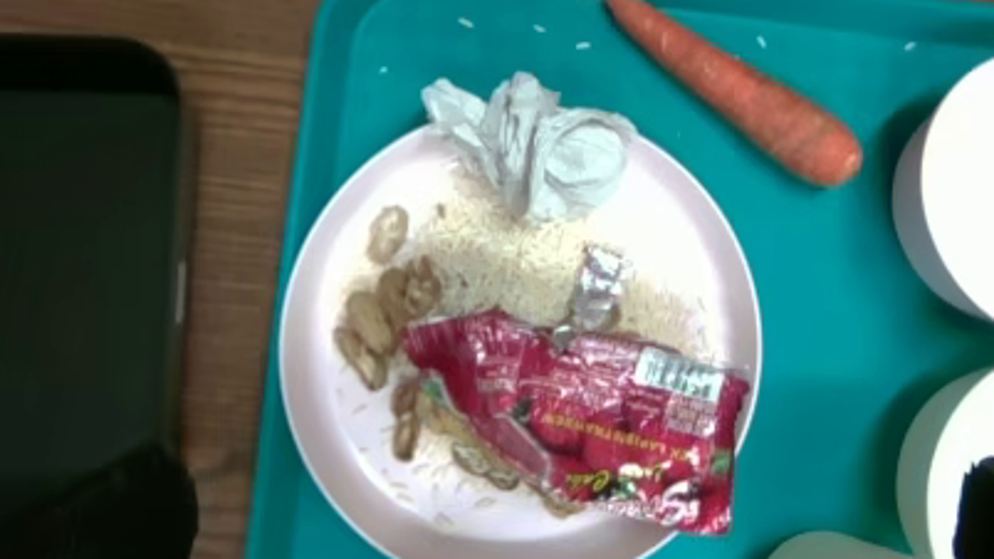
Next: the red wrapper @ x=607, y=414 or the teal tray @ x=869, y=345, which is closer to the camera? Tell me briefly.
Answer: The red wrapper, it seems.
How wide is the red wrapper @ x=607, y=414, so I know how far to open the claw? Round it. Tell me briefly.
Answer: About 2 inches.
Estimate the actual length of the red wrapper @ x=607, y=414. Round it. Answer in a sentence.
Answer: I make the red wrapper @ x=607, y=414 about 4 inches.
